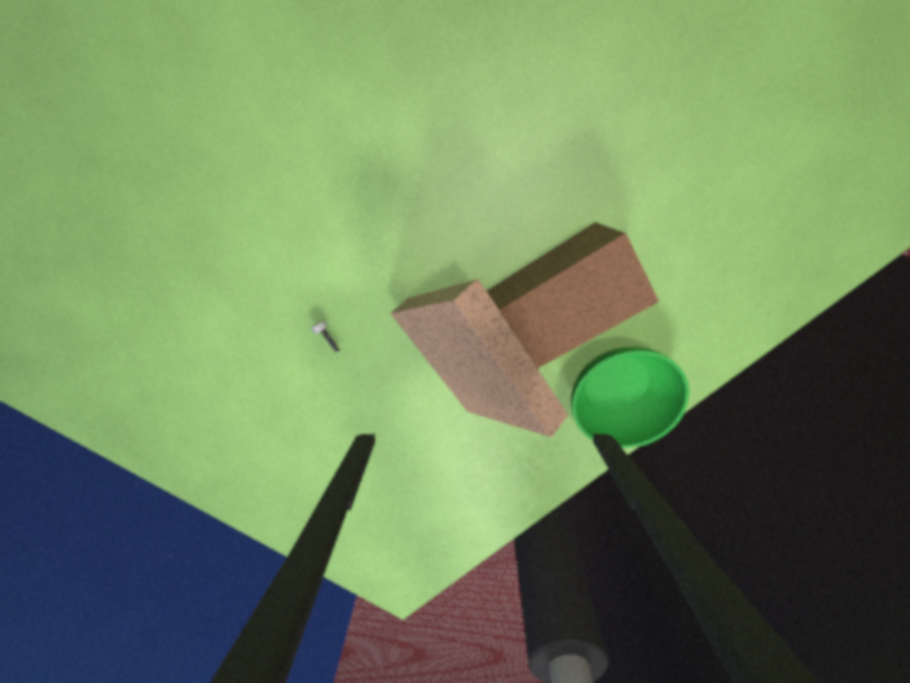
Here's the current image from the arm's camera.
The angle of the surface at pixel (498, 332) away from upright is 51°.
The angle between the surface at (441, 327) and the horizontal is 51°.
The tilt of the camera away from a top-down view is 24°.
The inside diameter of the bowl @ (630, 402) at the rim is 77 mm.
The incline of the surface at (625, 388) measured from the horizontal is 0°.
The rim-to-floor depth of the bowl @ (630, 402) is 27 mm.
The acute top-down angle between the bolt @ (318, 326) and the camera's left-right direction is 61°.
